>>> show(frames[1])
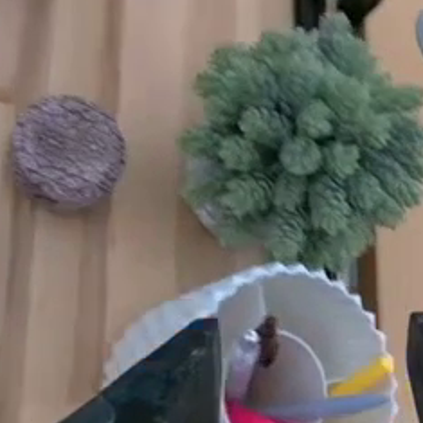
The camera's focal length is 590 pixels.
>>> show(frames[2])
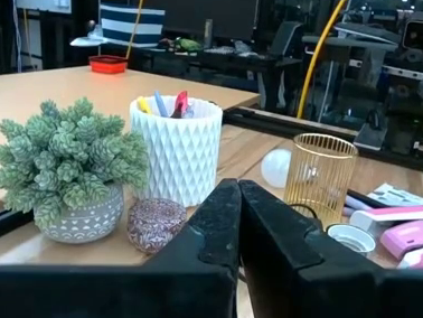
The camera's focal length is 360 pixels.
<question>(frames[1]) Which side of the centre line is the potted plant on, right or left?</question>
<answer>right</answer>
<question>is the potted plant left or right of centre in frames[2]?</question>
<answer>left</answer>
